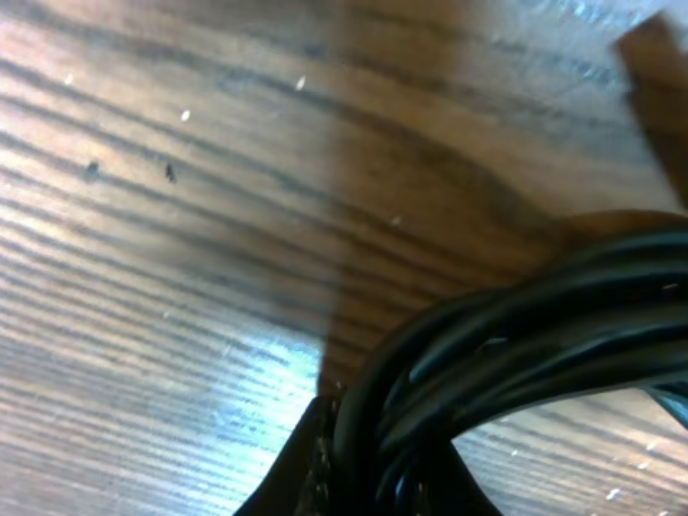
**Question:** What's the distance from my viewpoint to the spot at (543, 241)?
[A] 7.6 centimeters
[B] 13.6 centimeters
**Answer:** A

**Question:** Using depth, how far is the spot at (518, 109) from the spot at (384, 470)?
[A] 5.6 centimeters
[B] 8.7 centimeters
**Answer:** A

**Question:** The spot at (75, 422) vs the spot at (79, 70): is the first one farther from the camera?
[A] No
[B] Yes
**Answer:** B

**Question:** Can you tell how far the spot at (574, 410) is from the camera?
[A] 28.4 centimeters
[B] 15.9 centimeters
[C] 8.9 centimeters
**Answer:** C

**Question:** what is distance of the spot at (518, 109) to the camera
[A] 12.4 centimeters
[B] 6.8 centimeters
**Answer:** B

**Question:** What's the range from the camera to the spot at (247, 49)?
[A] 3.4 centimeters
[B] 7.1 centimeters
**Answer:** B

**Question:** Is the spot at (384, 470) less than 5 centimeters from the camera?
[A] Yes
[B] No
**Answer:** B

